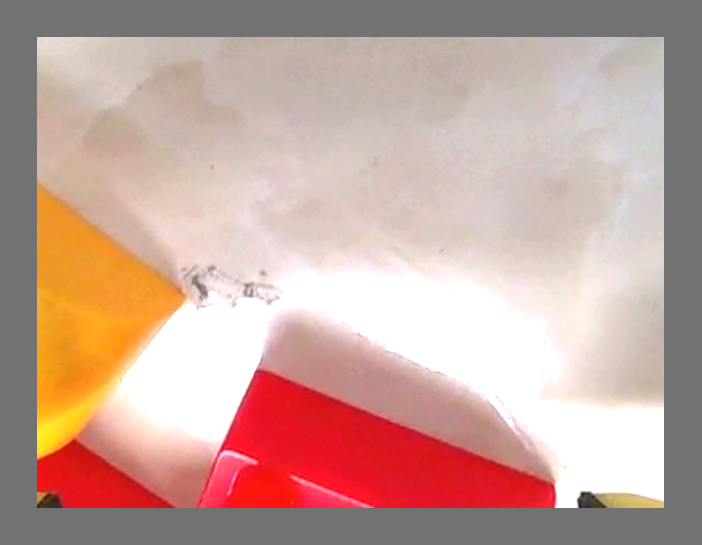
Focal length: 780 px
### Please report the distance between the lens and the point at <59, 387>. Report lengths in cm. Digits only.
10.3

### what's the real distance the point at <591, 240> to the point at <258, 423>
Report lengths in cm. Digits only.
5.0

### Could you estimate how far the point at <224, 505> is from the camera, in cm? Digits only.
10.1

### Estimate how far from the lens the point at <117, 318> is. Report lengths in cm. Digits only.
9.9

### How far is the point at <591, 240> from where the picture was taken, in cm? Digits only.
10.1

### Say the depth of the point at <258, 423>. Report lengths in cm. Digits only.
10.5

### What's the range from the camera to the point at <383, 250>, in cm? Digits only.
10.5

